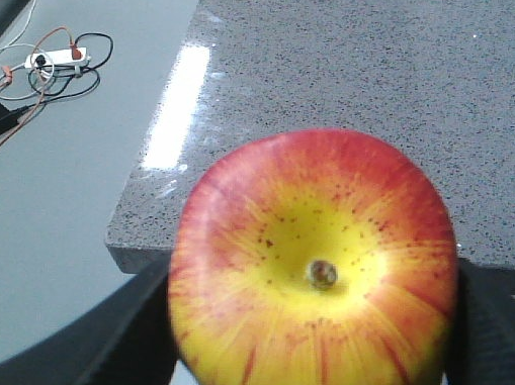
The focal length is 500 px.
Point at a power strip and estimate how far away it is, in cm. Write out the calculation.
Location: (61, 57)
Edges: (24, 64), (87, 55)
Apparent size = √((87 - 24)² + (64 - 55)²) = 64 px
Actual size ≈ 22.5 cm
Distance from the camera = focal length · actual size / apparent size = 500 · 22.5 / 64 = 175.8 cm
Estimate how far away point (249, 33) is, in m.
0.535
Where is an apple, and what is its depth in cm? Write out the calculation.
Location: (313, 278)
Edges: (169, 278), (456, 274)
Apparent size = √((456 - 169)² + (278 - 274)²) = 287 px
Actual size ≈ 5.7 cm
Distance from the camera = focal length · actual size / apparent size = 500 · 5.7 / 287 = 9.9 cm
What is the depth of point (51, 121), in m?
1.693
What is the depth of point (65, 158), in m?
1.582
